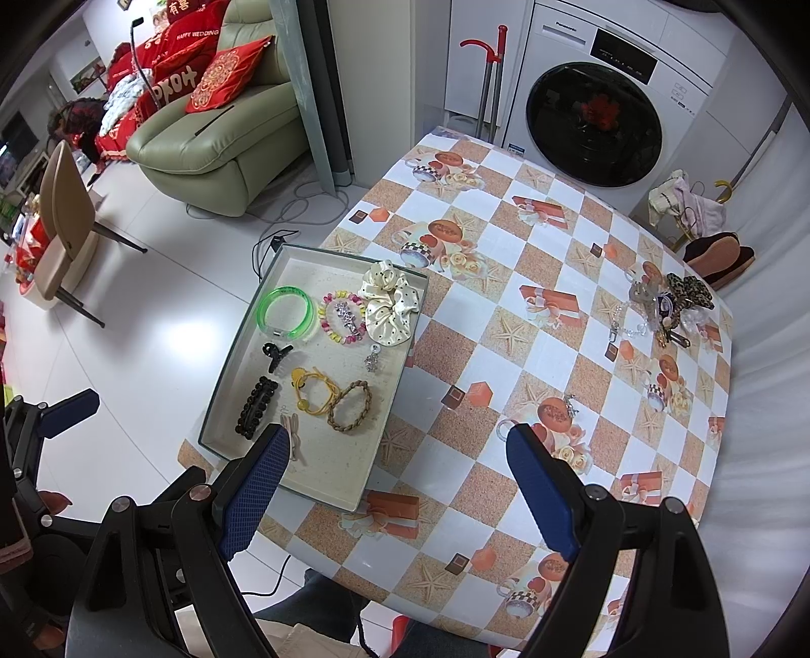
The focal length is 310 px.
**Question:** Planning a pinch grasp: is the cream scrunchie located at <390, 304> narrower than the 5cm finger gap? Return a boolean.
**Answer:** False

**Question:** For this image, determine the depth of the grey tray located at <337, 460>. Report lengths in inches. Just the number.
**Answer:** 13.3

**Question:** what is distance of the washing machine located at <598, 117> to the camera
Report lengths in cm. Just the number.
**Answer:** 63.1

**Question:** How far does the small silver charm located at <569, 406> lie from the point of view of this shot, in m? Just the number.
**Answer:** 0.353

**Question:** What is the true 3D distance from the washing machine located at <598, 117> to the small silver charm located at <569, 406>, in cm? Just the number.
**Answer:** 95.0

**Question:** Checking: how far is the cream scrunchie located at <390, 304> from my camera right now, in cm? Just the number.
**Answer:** 37.9

